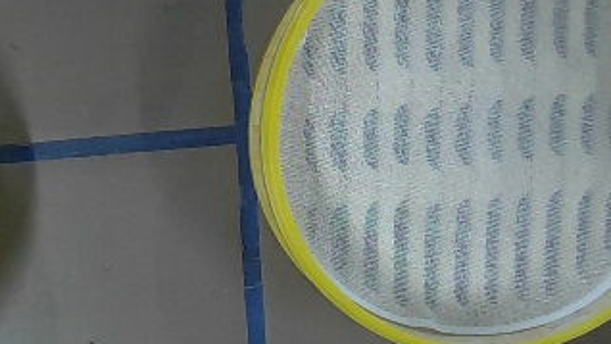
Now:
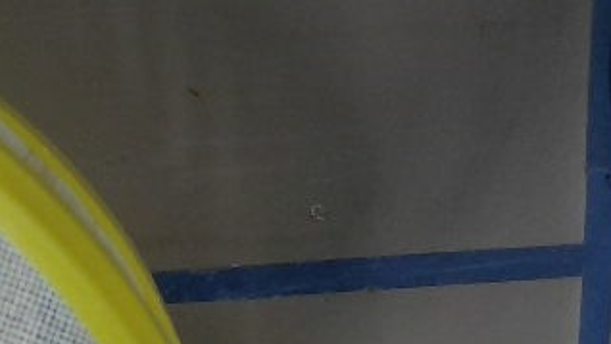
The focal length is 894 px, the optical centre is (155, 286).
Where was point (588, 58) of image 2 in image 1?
[224, 22]
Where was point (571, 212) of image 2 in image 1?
[224, 107]
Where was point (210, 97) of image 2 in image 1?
[22, 50]
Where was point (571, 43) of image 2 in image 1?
[214, 14]
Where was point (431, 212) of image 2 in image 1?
[146, 109]
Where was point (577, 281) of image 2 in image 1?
[232, 146]
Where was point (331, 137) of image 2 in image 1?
[88, 69]
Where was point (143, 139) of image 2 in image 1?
out of view
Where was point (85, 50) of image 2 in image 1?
out of view
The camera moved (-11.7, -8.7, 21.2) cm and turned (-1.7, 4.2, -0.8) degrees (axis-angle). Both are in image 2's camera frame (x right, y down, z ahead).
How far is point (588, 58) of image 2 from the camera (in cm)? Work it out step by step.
Same point in image 1: (224, 22)
Lens distortion: small
With the camera's turn undone = (224, 22) rotated by (1.7, -4.2, 0.8) degrees = (163, -6)
Shift in x = 163 − 588 = -425 px
Pixels from centre = 163 − 155 = 8 px
Depth = (focal length × move right − pixels from centre × move ahead) ÷ shift = (894 × (-11.7) − 8 × 21.2) ÷ (-425) = (-10459.8 − 169.6) ÷ (-425) = -10629.4 ÷ (-425) = 25.0 cm
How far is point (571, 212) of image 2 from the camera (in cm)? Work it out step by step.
Same point in image 1: (224, 107)
Lens distortion: small
With the camera's turn undone = (224, 107) rotated by (1.7, -4.2, 0.8) degrees = (161, 80)
Shift in x = 161 − 571 = -410 px
Pixels from centre = 161 − 155 = 6 px
Depth = (focal length × move right − pixels from centre × move ahead) ÷ shift = (894 × (-11.7) − 6 × 21.2) ÷ (-410) = (-10459.8 − 127.2) ÷ (-410) = -10587 ÷ (-410) = 25.8 cm
